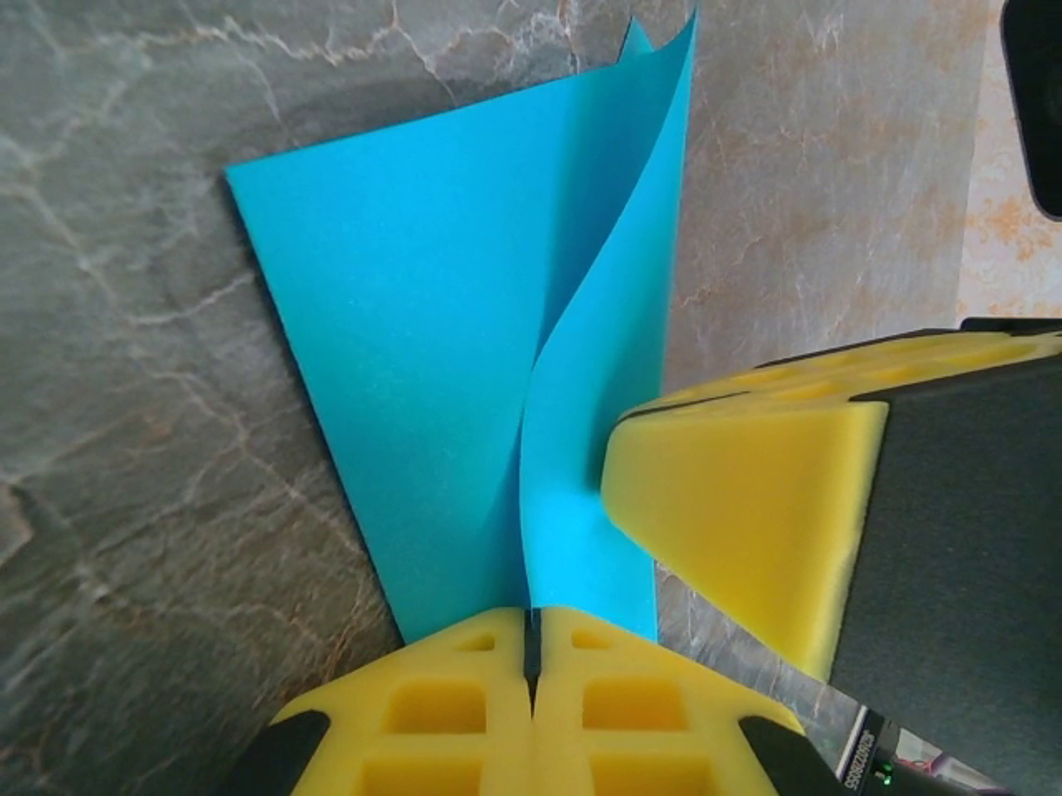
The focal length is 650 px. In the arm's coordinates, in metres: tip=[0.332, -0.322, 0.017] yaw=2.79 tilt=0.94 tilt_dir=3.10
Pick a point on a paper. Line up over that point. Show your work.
Paper: pixel (447, 334)
Going straight down, the gripper lands at: (499, 627)
Error right in the picture ~ -0.011 m
Error up in the picture ~ 0.045 m
Picture right, in the arm's axes = (cos(yaw), sin(yaw)) = (cos(2.79), sin(2.79)) = (-0.939, 0.344)
Picture up, in the arm's axes = (-sin(yaw), cos(yaw)) = (-0.344, -0.939)
Move = error right * picture right + error up * picture up = -0.011 * (-0.939, 0.344) + 0.045 * (-0.344, -0.939) = (-0.005, -0.046) m
Goal = tip + move = (0.332, -0.322) + (-0.005, -0.046) = (0.327, -0.368) m
Length of the move = sqrt((-0.005)**2 + (-0.046)**2) = 0.046 m
Lined up already (within 0.02 m)? 0.046 >= 0.02, so no
